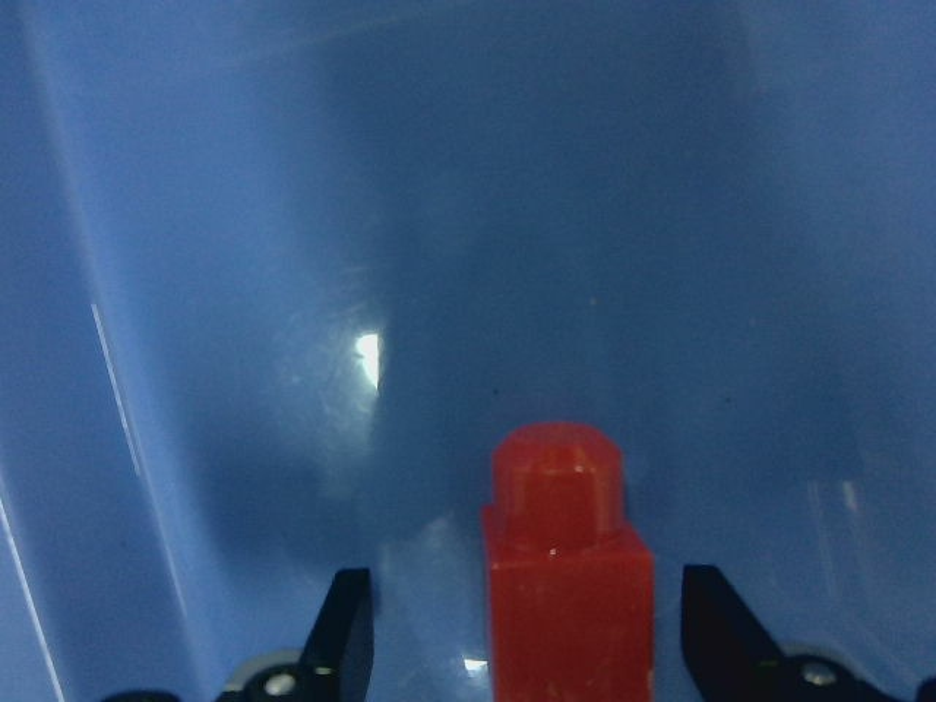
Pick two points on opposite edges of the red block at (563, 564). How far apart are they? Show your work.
Real size ≈ 3.1 cm
Edges: (489, 569), (651, 559)
Size in pixels = √((651 − 489)² + (569 − 559)²) = 162 px
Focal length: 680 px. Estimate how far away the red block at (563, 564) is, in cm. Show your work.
Distance = focal length × real size / size in pixels = 680 × 3.1 / 162 = 13.0 cm
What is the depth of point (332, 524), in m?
0.155
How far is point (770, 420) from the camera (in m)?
0.157
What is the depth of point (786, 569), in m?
0.163
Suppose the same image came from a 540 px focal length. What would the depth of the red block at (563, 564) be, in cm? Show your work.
Distance = focal length × real size / size in pixels = 540 × 3.1 / 162 = 10.3 cm
